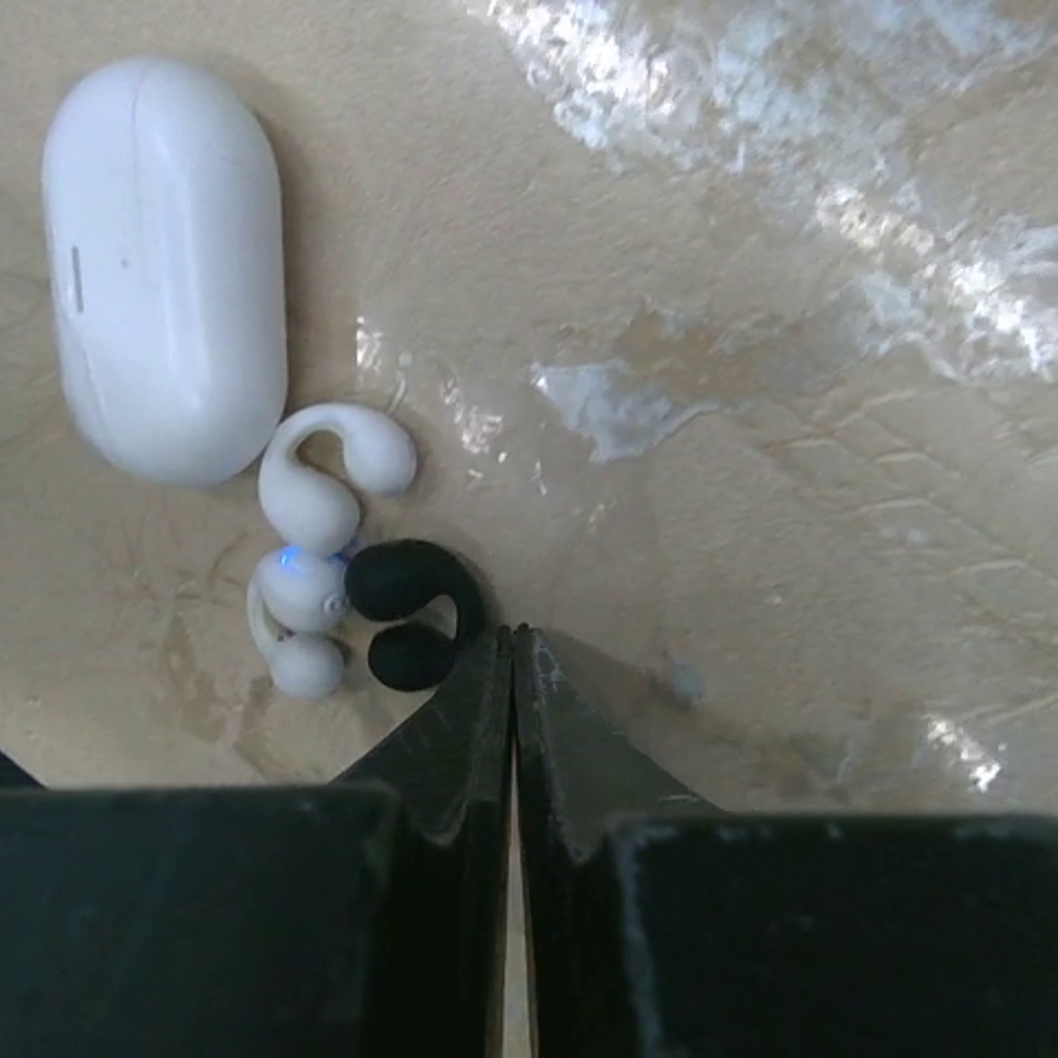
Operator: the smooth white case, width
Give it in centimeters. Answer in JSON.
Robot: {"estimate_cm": 3.6}
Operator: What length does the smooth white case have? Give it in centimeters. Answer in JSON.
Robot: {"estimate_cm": 6.4}
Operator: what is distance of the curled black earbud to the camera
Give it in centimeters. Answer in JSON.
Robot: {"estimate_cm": 14.7}
